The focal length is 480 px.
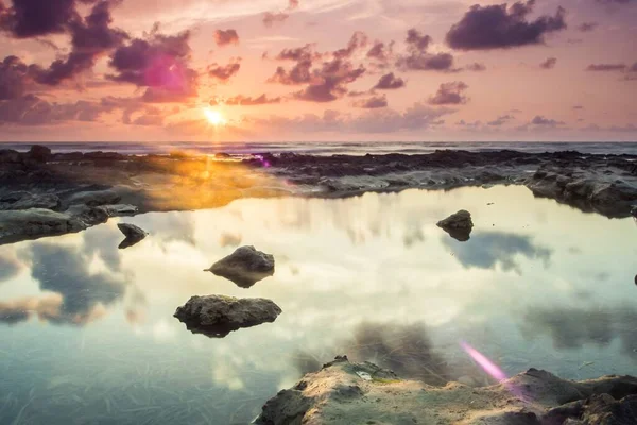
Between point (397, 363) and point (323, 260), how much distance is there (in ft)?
26.0

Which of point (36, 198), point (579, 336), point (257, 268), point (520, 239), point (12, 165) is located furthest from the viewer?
point (12, 165)

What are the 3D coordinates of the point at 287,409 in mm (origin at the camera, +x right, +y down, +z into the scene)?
(-467, 2935, 7191)

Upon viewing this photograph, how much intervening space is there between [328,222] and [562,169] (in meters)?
32.8

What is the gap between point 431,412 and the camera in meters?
6.58

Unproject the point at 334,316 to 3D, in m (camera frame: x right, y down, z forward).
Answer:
(0.42, 2.63, 12.27)

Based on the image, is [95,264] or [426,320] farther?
[95,264]

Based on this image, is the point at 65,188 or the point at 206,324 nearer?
the point at 206,324

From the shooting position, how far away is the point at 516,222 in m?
25.1

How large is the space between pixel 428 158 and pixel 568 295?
150 feet

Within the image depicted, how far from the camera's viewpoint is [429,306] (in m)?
12.9

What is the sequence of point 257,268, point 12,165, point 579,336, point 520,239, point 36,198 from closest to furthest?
point 579,336 < point 257,268 < point 520,239 < point 36,198 < point 12,165

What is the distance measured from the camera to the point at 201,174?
141 ft

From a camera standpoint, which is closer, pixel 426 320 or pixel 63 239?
pixel 426 320

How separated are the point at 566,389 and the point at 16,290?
14.7 metres

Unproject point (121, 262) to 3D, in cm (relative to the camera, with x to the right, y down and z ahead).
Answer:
(-710, 182, 1741)

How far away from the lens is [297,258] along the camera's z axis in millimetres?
17859

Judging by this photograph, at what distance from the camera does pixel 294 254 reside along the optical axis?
60.8ft

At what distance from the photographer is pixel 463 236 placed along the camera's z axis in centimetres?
2162

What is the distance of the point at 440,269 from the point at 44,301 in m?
12.1

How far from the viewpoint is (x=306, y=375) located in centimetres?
829

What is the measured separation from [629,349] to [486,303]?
139 inches

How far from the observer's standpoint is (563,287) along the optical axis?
14.4 meters
